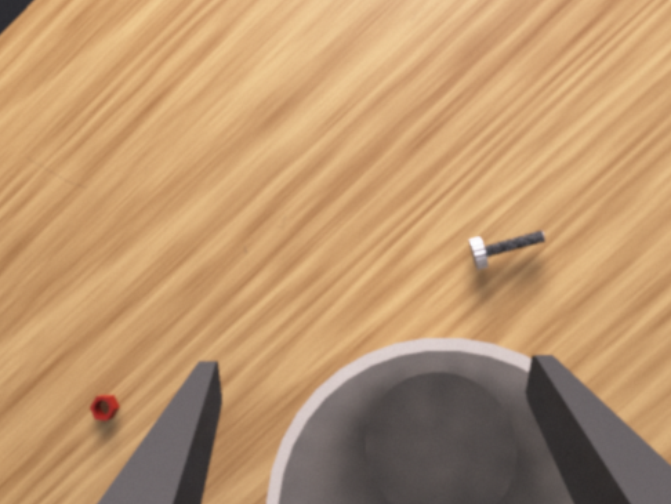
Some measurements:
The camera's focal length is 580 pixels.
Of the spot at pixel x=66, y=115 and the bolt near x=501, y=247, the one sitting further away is the spot at pixel x=66, y=115.
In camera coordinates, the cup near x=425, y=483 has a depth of 21.3 cm.
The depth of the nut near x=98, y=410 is 23.8 cm.
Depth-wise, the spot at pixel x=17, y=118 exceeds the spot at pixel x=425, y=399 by 4.5 cm.
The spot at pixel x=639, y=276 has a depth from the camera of 21.3 cm.
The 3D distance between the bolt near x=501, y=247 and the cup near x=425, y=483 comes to 9.2 cm.
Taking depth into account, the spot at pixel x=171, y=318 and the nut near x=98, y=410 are 4.9 cm apart.
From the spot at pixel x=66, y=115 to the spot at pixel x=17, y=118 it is 2.5 cm.
